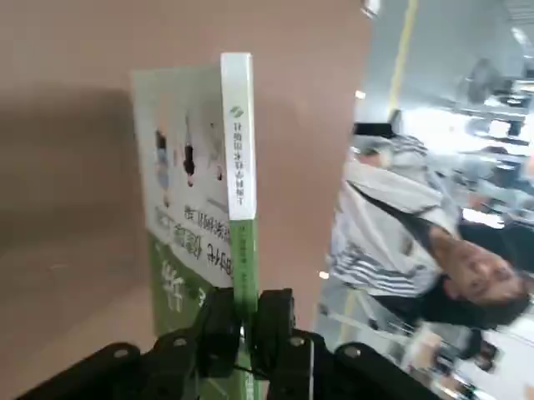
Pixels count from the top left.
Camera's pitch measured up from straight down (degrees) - 51°
